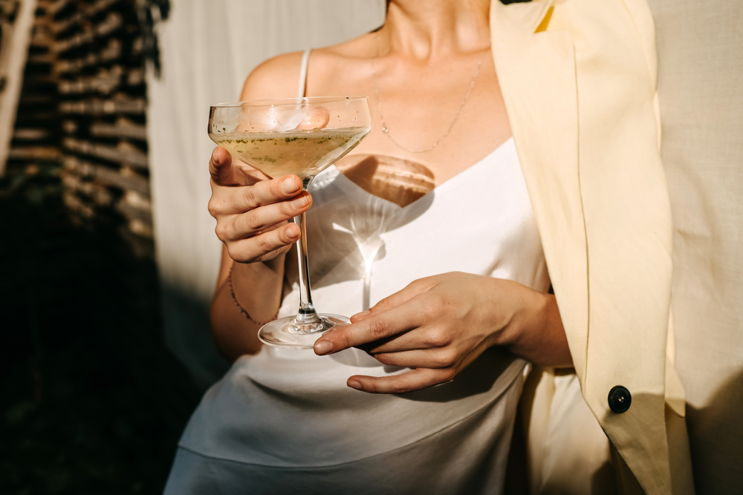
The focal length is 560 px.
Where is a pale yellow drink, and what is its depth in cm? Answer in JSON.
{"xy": [290, 149], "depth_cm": 35.0}
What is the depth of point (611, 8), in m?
0.46
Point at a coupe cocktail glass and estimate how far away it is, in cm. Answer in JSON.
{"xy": [300, 156], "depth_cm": 36.3}
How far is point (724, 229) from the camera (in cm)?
42.1
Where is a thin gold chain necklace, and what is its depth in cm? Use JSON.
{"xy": [382, 116], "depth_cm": 52.5}
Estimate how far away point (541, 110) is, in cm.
44.8
